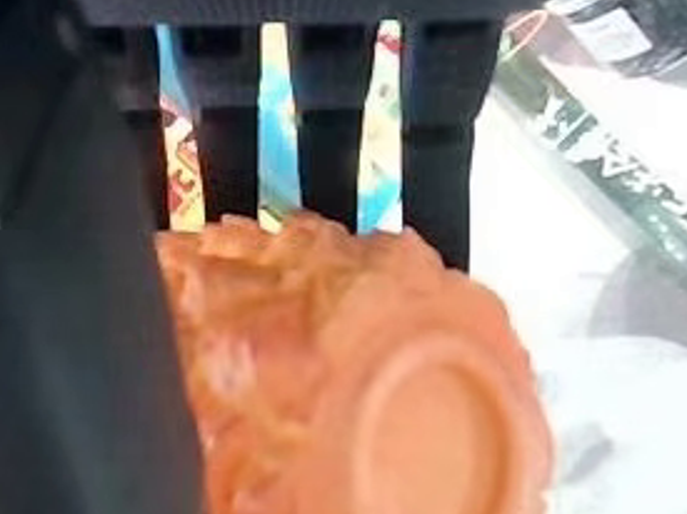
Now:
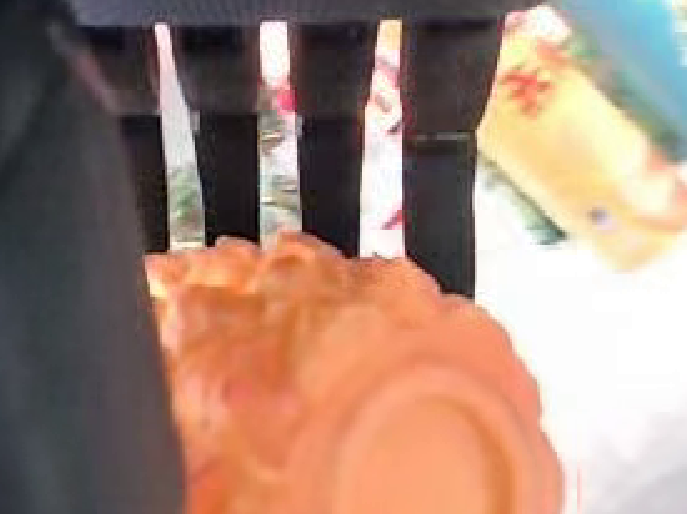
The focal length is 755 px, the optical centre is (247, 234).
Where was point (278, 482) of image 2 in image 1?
moved
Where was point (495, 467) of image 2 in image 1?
moved
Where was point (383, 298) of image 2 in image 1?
moved
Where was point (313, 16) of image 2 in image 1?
on the gripper
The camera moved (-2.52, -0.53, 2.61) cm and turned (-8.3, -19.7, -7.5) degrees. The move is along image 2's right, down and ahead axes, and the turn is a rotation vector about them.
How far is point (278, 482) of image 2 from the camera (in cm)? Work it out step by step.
Match in image 1: it moved, so can't triangulate
Depth by eye ≈ 8.6 cm
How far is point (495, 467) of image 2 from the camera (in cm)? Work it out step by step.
Match in image 1: it moved, so can't triangulate
Depth by eye ≈ 9.9 cm
